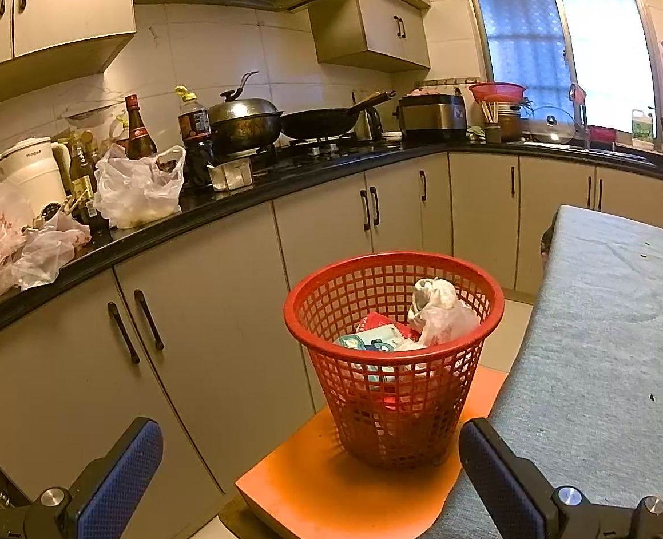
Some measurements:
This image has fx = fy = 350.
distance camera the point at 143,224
59.0 cm
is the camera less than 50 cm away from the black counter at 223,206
no
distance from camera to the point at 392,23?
154.3 cm
